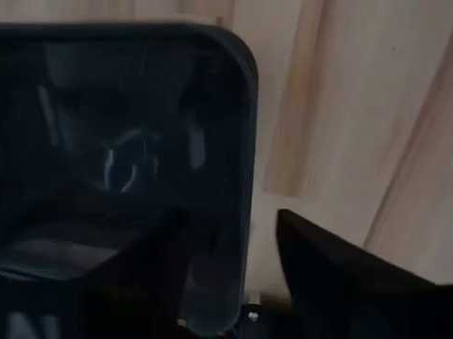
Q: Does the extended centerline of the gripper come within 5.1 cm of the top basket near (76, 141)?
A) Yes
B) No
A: B)
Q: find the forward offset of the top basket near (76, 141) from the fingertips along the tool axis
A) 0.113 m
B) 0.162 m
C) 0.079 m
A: A)
